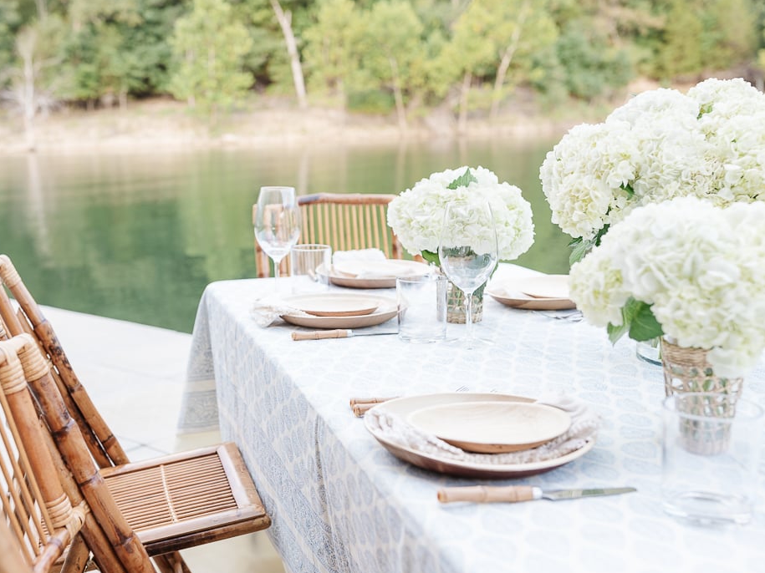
**Is the breadth of the centerpiece arrangement @ (430, 216) smaller than 40 cm?**
yes

**Before I do anything, I need to know how wide the wine glass @ (467, 251) is. (in cm) A rough figure will do. Just the number.**
9

**What is the real-world size of the wine glass @ (467, 251) at its longest? (in cm) A rough figure will do. Just the number.**
23

**Give an estimate of the overall length of the ceramic dinner plate @ (451, 463). (in cm) A rough figure will do. Just the number.**
26

